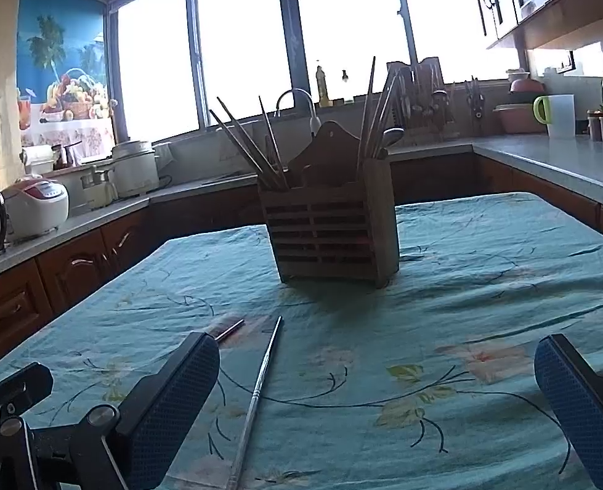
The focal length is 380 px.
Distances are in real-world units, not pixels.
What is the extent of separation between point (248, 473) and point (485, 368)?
16.9 cm

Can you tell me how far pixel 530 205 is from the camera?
1.830 feet

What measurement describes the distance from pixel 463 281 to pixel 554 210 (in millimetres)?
292

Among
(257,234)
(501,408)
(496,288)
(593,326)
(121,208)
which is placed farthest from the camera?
(121,208)

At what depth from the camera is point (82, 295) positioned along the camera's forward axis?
3.988 feet

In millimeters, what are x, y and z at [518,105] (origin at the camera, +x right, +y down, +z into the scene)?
(973, -640, 1441)

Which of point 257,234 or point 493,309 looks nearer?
point 493,309

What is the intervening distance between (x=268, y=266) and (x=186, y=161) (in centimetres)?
180.4

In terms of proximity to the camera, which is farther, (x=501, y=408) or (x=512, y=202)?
(x=512, y=202)

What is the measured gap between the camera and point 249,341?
349 millimetres

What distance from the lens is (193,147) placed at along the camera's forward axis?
212.9 centimetres

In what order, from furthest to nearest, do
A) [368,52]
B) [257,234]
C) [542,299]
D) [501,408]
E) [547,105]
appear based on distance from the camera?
[368,52] > [547,105] > [257,234] > [542,299] > [501,408]

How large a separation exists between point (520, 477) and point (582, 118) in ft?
5.294

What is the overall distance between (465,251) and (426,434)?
29.4cm

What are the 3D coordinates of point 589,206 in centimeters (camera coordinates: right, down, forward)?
(43.2, -5.4, 45.2)

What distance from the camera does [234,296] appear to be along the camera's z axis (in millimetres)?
462

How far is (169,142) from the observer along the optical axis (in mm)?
2169

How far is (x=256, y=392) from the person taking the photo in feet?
0.873

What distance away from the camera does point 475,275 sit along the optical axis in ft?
1.189

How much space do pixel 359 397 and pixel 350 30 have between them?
2140 millimetres

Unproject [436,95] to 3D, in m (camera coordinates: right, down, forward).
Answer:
(0.597, -0.682, 1.555)

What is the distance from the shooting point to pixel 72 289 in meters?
1.167
